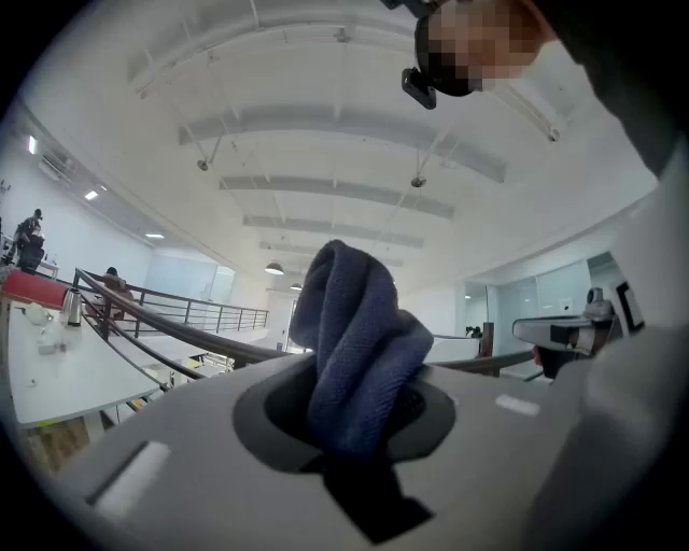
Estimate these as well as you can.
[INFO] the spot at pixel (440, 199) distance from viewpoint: 2.6 m
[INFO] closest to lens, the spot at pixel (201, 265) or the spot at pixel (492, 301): The spot at pixel (492, 301)
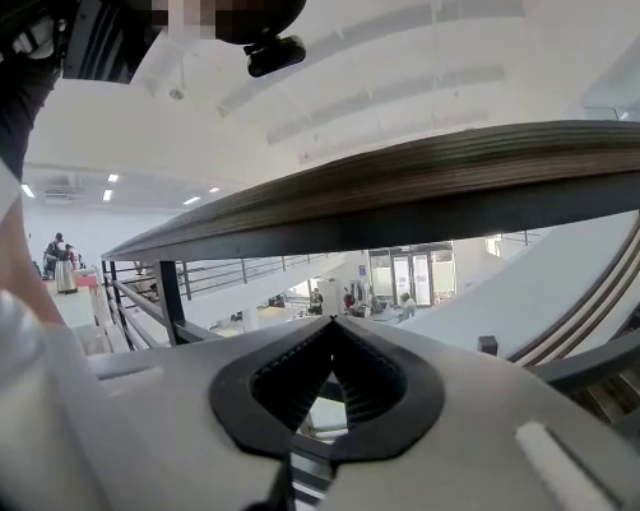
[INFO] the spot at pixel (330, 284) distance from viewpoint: 7.7 m
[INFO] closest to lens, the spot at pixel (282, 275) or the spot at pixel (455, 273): The spot at pixel (282, 275)
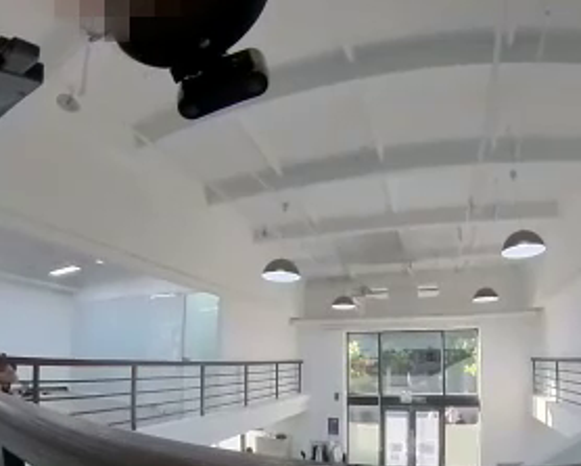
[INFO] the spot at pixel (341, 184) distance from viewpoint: 4.2 m
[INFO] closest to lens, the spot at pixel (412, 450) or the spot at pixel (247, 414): The spot at pixel (247, 414)
